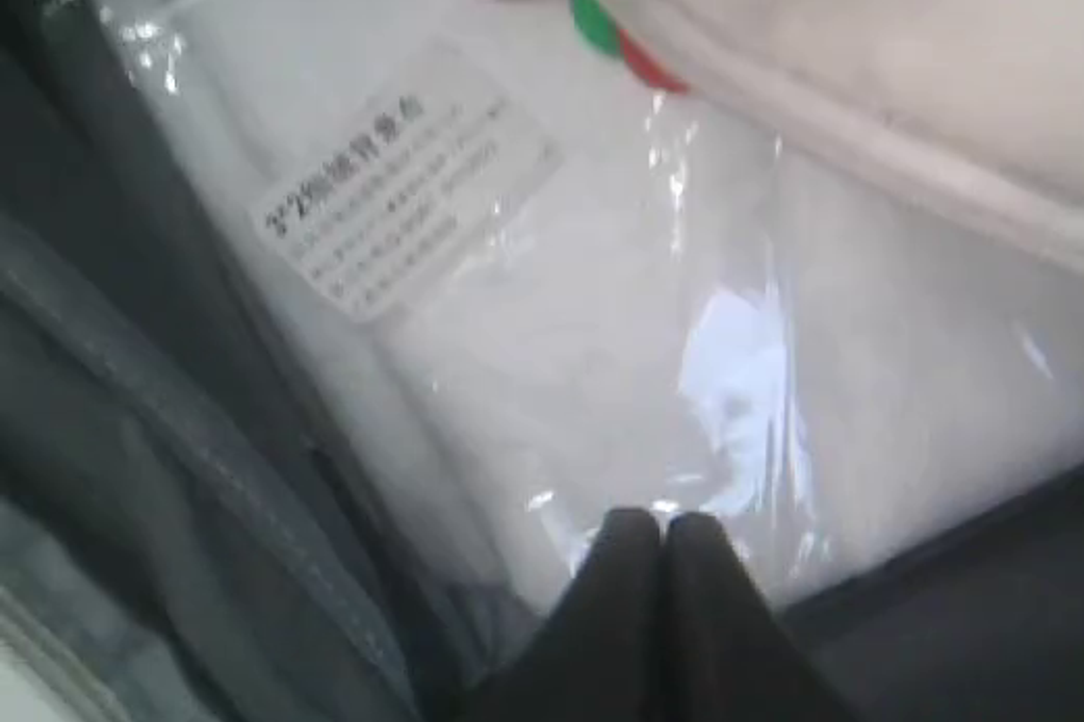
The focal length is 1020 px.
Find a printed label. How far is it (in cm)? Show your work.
Position in the image: (406, 177)
Edges: (302, 278), (507, 96)
Apparent size = sqrt((507 - 302)^2 + (278 - 96)^2) = 274 px
Real size: about 5.1 cm
Depth = focal length * real size / apparent size = 1020 * 5.1 / 274 = 19.0 cm
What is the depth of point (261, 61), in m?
0.191
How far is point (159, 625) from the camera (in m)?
0.157
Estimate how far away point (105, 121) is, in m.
0.187
